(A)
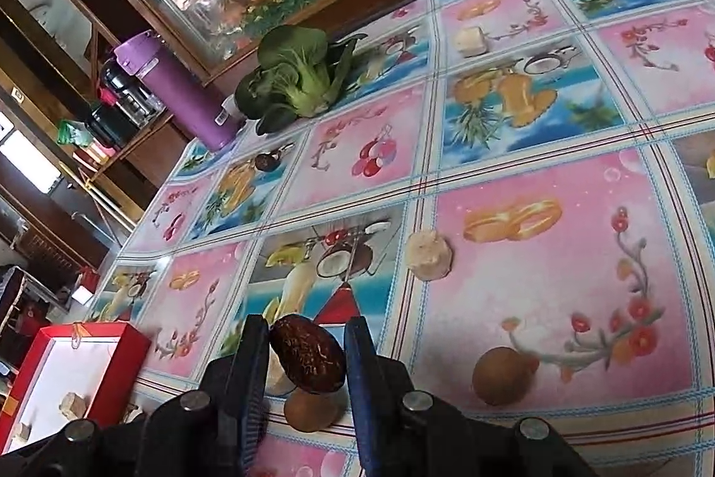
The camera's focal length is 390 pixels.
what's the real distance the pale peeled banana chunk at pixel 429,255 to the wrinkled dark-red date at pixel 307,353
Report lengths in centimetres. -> 9.7 centimetres
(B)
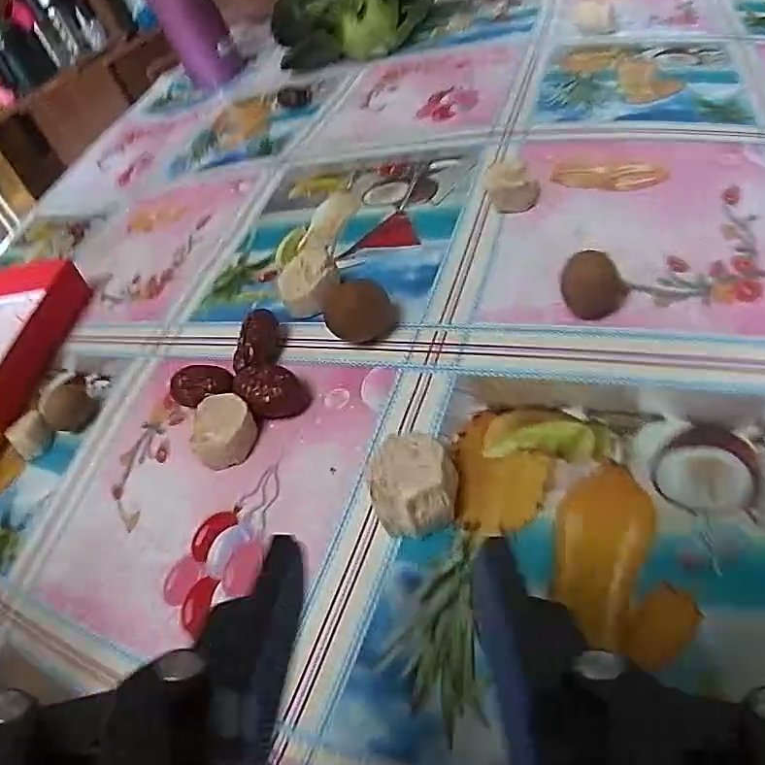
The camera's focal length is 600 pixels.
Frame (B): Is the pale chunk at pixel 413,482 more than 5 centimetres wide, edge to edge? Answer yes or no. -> no
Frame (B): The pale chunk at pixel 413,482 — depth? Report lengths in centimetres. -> 16.4 centimetres
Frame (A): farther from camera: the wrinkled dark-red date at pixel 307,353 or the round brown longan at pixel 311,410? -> the round brown longan
